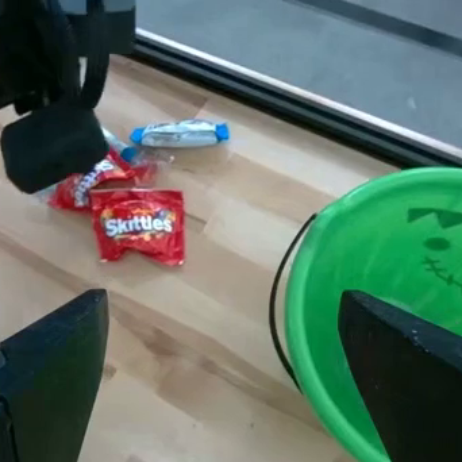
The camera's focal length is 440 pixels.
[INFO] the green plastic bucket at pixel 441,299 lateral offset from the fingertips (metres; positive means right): 0.172
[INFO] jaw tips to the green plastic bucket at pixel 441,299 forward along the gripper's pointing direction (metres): 0.192
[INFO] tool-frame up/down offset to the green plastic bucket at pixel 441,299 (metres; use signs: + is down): 0.099
